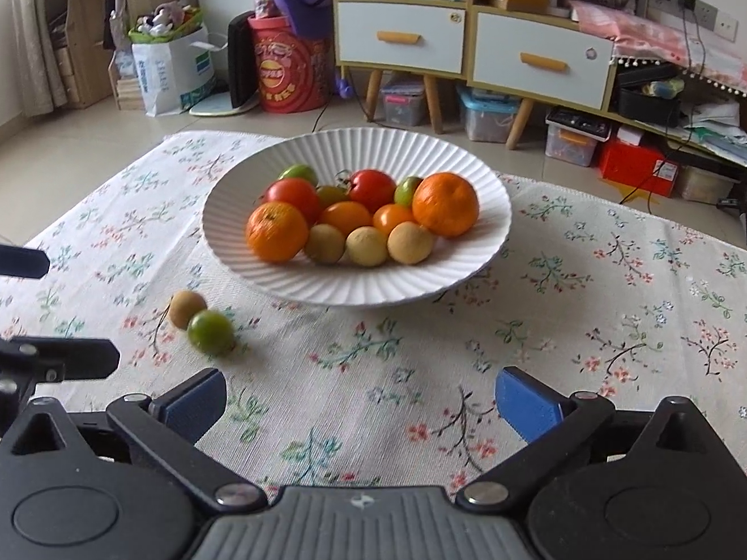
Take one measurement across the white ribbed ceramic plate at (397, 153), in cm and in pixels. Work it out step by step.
True size ~ 19.9 cm
Opposite edges: (203, 216), (511, 216)
Size in the image = 511 - 203 = 308 px
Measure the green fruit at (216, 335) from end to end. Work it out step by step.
True size ~ 2.9 cm
Opposite edges: (189, 321), (234, 344)
Size in the image = sqrt((234 - 189)**2 + (344 - 321)**2) = 51 px
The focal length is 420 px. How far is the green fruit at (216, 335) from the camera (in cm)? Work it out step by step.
Distance from the camera = focal length * true size / size in the image = 420 * 2.9 / 51 = 23.9 cm
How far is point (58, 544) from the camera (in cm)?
3.6
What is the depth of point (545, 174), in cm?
101.9
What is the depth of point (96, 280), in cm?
28.2
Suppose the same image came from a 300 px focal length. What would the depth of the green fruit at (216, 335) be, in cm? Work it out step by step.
Distance from the camera = focal length * true size / size in the image = 300 * 2.9 / 51 = 17.1 cm
